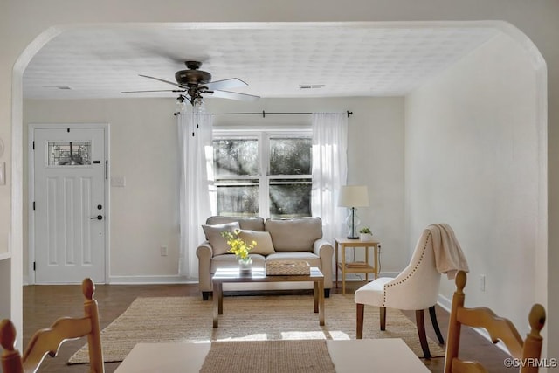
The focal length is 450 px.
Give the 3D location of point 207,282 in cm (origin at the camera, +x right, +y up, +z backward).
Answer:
(-81, -108, -508)

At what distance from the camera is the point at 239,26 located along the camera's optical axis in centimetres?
267

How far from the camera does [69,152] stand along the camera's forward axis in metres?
6.09

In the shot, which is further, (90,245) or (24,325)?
(90,245)

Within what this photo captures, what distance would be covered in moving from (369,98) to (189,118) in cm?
243

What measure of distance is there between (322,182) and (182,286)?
2.28 m

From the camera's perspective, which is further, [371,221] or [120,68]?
[371,221]

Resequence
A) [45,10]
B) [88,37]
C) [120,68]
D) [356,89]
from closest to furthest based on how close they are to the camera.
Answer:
[45,10] < [88,37] < [120,68] < [356,89]

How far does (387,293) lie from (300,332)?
0.91 meters

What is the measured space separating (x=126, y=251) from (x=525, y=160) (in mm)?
4848

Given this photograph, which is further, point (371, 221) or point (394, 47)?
point (371, 221)

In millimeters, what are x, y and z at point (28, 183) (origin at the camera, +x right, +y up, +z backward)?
(-3335, 46, -6031)

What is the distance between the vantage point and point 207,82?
13.6ft

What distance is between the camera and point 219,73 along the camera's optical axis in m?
4.81

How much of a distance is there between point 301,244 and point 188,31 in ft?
10.0

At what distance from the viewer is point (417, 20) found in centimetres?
260

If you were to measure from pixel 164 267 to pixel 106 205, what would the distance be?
114 cm

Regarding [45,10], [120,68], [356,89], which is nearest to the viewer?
[45,10]

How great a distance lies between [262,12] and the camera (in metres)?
2.60

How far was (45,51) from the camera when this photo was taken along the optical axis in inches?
157

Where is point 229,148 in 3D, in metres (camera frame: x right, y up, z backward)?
(-0.69, 0.52, -6.24)

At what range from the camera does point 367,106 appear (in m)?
6.14

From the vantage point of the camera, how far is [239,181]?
20.5 feet
